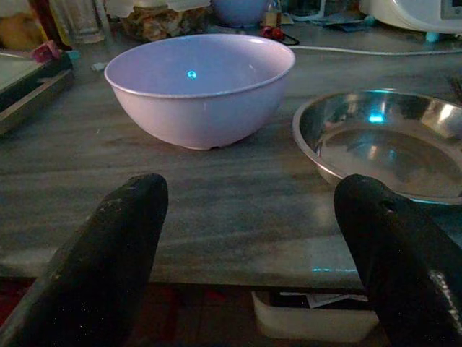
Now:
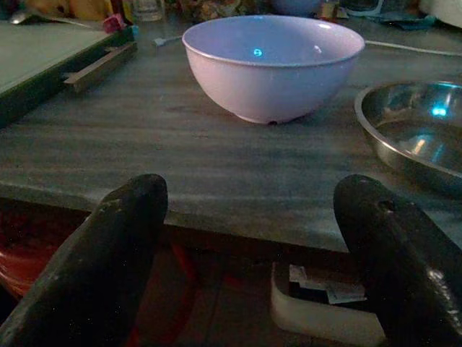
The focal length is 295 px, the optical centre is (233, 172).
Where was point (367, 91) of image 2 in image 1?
[305, 106]
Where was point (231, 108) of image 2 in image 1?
[168, 139]
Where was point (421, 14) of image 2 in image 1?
[362, 15]
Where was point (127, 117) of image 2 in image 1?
[58, 158]
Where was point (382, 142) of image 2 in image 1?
[318, 164]
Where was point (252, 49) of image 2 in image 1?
[185, 72]
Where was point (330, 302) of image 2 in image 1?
[311, 306]
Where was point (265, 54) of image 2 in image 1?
[200, 77]
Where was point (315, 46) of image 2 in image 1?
[249, 65]
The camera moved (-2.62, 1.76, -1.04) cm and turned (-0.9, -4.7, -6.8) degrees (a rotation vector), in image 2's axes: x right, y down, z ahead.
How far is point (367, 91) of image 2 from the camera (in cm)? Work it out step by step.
In image 1: (305, 106)
Lens distortion: small
Without the rotation = (305, 106) rotated by (0.9, 4.7, 6.8) degrees = (339, 110)
Disparity in x = 339 - 367 = -28 px
Pixels from centre = 339 - 233 = 106 px
Depth = (focal length * move right - pixels from centre * move ahead) / disparity = (295 * (-2.62) - 106 * (-1.04)) / (-28) = (-772.9 - (-110.24)) / (-28) = -662.66 / (-28) = 23.7 cm
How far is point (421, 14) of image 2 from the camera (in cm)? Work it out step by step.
In image 1: (362, 15)
Lens distortion: small
Without the rotation = (362, 15) rotated by (0.9, 4.7, 6.8) degrees = (412, 21)
Disparity in x = 412 - 421 = -9 px, too small to triangulate
Estimated depth ≈ 53.2 cm
